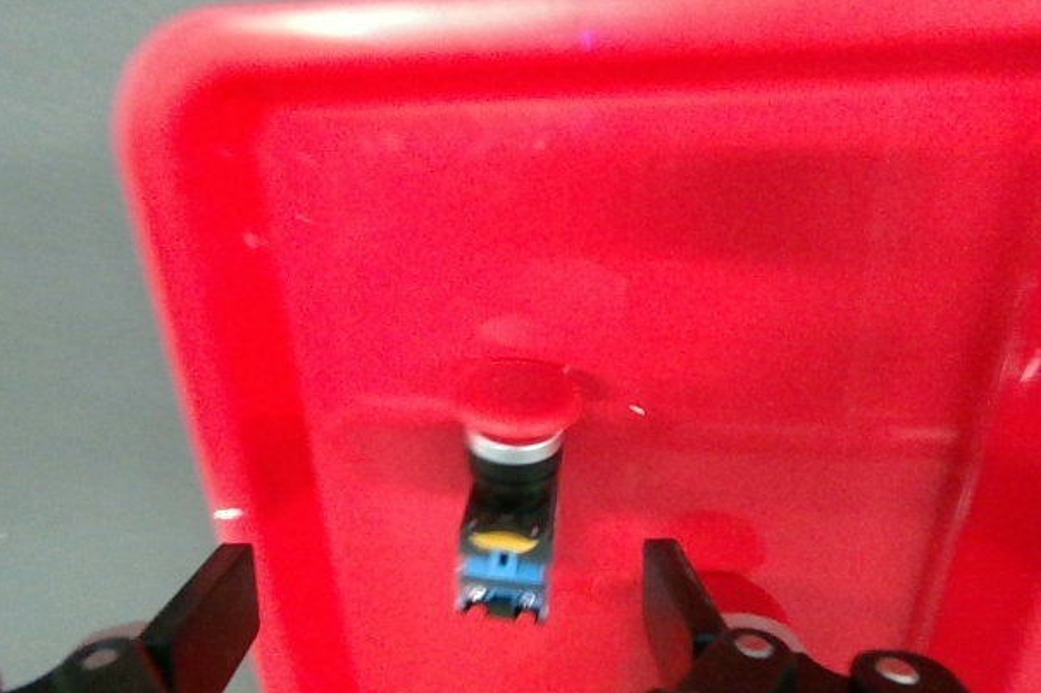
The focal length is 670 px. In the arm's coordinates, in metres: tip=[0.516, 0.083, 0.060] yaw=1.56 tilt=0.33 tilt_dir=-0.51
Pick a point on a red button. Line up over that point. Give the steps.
Red button: pixel (511, 481)
Where the gripper would land: (479, 498)
Error right in the image ≈ 0.010 m
Error up in the image ≈ 0.007 m
Image right, in the arm's axes = (cos(yaw), sin(yaw)) = (cos(1.56), sin(1.56)) = (0.011, 1.000)
Image up, in the arm's axes = (-sin(yaw), cos(yaw)) = (-1.000, 0.011)
Move = error right × image right + error up × image up = 0.010 × (0.011, 1.000) + 0.007 × (-1.000, 0.011) = (-0.007, 0.010) m
Target = tip + move = (0.516, 0.083) + (-0.007, 0.010) = (0.509, 0.093) m
Length of the move = √((-0.007)² + 0.010²) = 0.012 m
Lined up already (within 0.02 m)? 0.012 < 0.02, so yes
